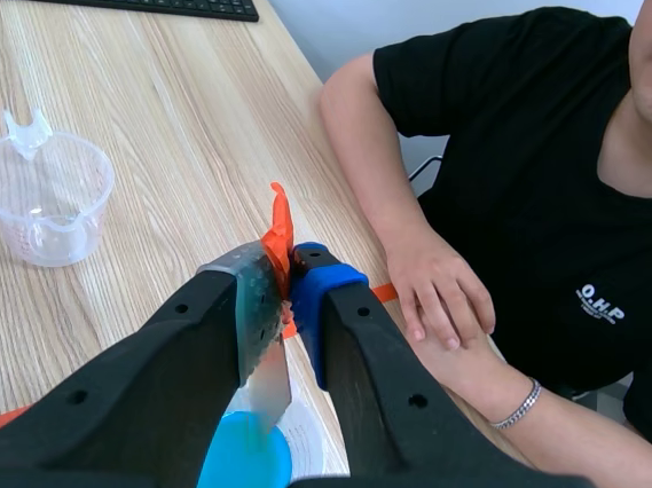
Operator: Say the depth of the blue liquid at (243, 472).
1) 72.6 cm
2) 34.2 cm
Robot: 2)
Operator: Depth to pixel (261, 151), please.
1) 56.1 cm
2) 93.6 cm
Robot: 1)
Operator: whether pixel (375, 41) is farther from the viewer than pixel (206, 259)
1) No
2) Yes
Robot: 2)
Operator: Distance of pixel (370, 155) from the lens?
1) 55.0 cm
2) 410.8 cm
3) 210.1 cm
4) 107.5 cm
Robot: 1)
Operator: Checking: how far is pixel (156, 199) from my camera right now?
1) 101.7 cm
2) 46.7 cm
Robot: 2)
Operator: More than 90 cm between the camera and pixel (617, 149)?
1) No
2) Yes
Robot: 1)
